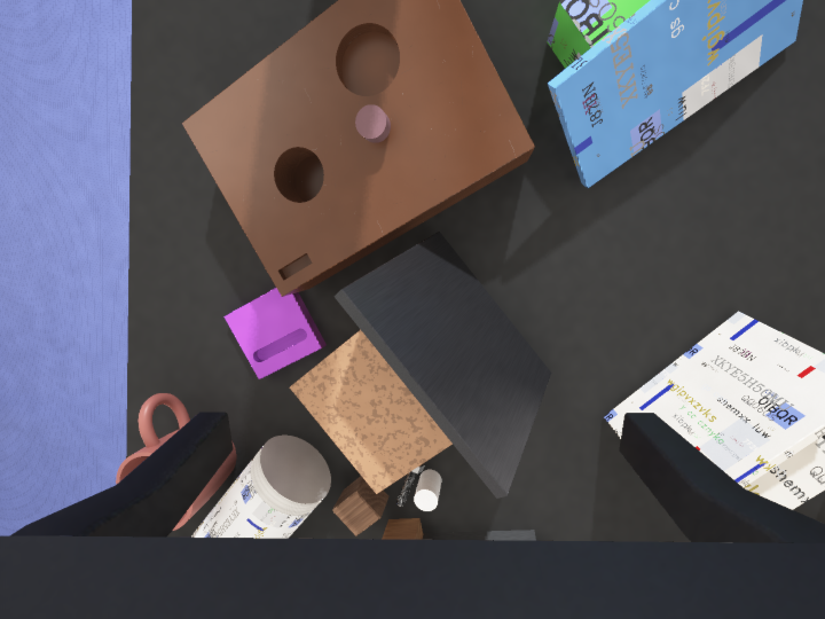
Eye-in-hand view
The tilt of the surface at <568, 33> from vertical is 0 degrees.
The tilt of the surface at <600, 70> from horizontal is 47 degrees.
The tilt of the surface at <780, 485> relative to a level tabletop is 0 degrees.
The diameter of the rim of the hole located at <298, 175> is 1.5 inches.
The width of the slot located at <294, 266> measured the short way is 0.3 inches.
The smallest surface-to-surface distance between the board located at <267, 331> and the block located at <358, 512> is 4.8 inches.
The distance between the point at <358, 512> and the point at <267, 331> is 6.9 inches.
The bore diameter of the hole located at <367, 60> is 1.7 inches.
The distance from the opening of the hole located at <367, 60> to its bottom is 0.4 inches.
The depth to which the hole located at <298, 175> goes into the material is 1.2 inches.
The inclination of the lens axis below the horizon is 75 degrees.
